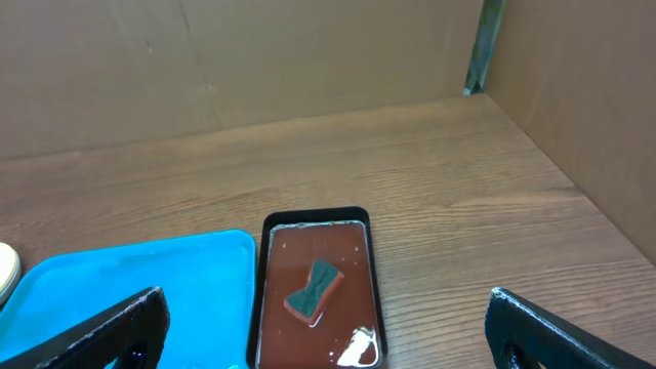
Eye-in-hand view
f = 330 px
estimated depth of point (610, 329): 44.8 centimeters
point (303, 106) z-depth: 88.3 centimeters
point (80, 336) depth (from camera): 6.4 centimeters
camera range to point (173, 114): 85.6 centimeters
